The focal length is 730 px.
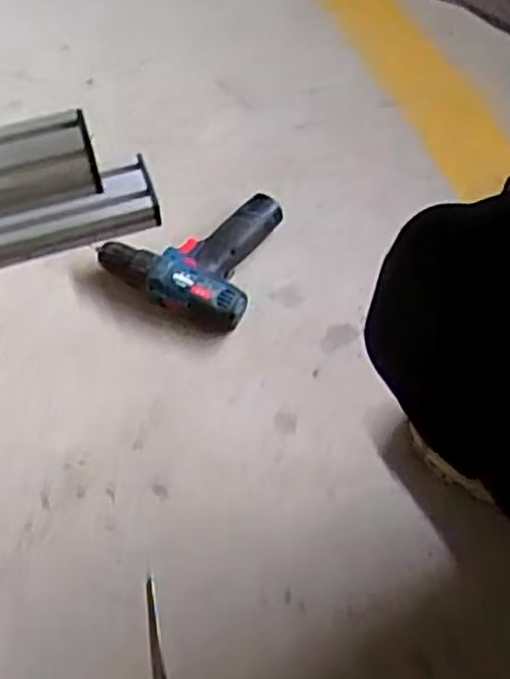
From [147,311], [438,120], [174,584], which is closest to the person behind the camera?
[174,584]

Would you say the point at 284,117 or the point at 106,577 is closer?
the point at 106,577

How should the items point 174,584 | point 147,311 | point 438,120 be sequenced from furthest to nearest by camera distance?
point 438,120 → point 147,311 → point 174,584

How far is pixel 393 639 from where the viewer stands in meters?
0.73

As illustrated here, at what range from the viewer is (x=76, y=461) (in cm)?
77.2

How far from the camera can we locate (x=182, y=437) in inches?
31.13

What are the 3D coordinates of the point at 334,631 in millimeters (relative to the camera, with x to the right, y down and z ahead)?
(72, 271, 729)

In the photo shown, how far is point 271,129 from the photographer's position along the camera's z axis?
0.97 metres

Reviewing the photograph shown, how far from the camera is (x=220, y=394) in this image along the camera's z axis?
0.82 meters

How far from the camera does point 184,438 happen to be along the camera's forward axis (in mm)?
790

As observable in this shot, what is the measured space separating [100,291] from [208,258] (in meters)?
0.13

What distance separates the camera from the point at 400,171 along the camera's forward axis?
98.7 centimetres

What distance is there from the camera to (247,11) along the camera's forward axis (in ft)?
3.15

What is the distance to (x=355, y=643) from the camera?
28.67 inches

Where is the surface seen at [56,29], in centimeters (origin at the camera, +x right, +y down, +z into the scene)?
(-26.8, -42.0, 94.0)

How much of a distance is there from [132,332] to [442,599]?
414mm

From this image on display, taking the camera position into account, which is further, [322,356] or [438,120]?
[438,120]

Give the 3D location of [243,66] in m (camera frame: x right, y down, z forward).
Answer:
(-0.016, -0.392, 1.022)

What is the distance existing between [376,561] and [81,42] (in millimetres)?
743

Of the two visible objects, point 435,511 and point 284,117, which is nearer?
point 435,511

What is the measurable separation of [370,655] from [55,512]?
0.33 metres

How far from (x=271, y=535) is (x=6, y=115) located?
2.268ft

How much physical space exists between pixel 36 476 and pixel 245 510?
0.717ft
